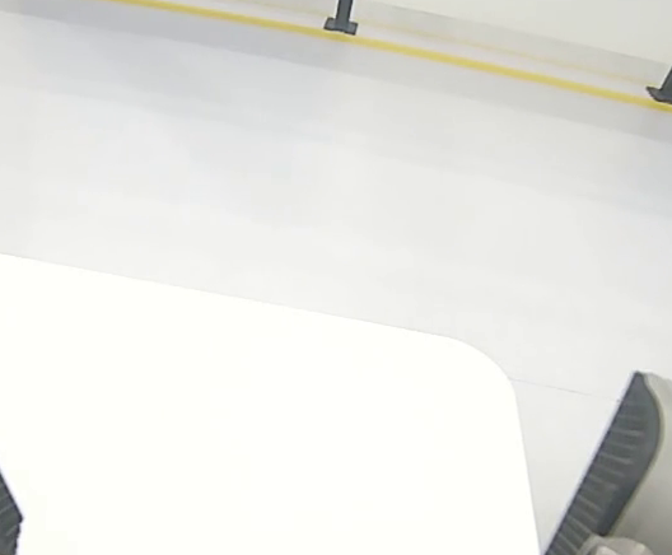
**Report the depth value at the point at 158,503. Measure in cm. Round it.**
31

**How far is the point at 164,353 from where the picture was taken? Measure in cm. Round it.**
39

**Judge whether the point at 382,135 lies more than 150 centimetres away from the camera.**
Yes.

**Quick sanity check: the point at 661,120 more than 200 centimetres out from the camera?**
Yes.

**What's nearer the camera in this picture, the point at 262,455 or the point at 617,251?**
point at 262,455

